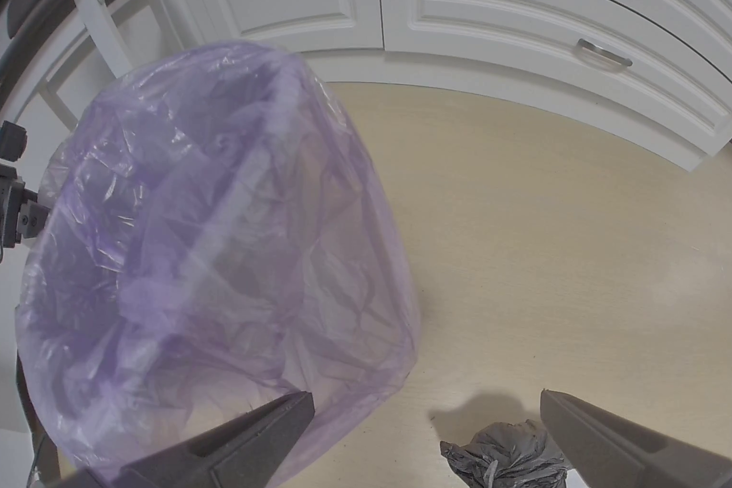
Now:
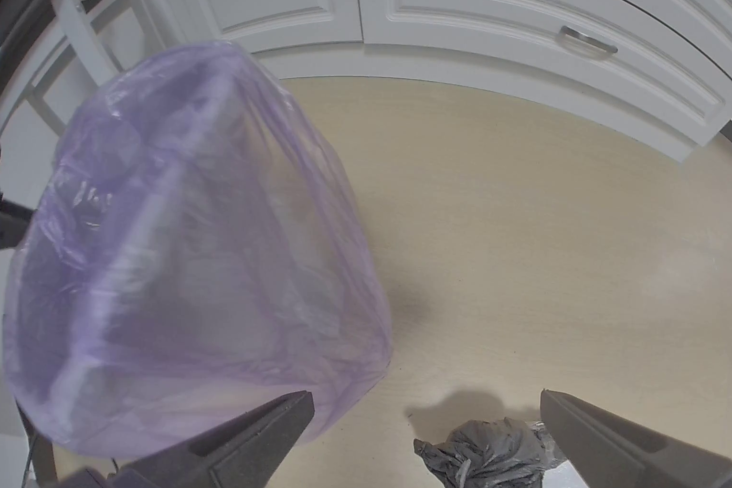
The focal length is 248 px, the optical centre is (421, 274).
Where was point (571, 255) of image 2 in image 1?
[587, 263]
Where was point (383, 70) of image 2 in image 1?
[402, 77]
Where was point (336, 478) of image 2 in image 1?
[357, 481]
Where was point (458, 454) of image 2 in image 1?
[485, 455]
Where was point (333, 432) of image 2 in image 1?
[355, 435]
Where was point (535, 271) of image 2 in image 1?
[553, 279]
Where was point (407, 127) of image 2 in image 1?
[427, 134]
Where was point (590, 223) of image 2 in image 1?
[604, 232]
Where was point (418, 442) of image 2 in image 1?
[444, 444]
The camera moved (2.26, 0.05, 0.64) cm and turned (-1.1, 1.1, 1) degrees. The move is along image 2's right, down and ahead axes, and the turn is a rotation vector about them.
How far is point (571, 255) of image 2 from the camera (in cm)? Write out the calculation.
Match in image 1: (587, 263)
Lens distortion: too large to triangulate
Depth by eye ≈ 31.5 cm
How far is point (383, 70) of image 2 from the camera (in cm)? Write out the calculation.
Match in image 1: (402, 77)
Lens distortion: too large to triangulate
Depth by eye ≈ 42.5 cm
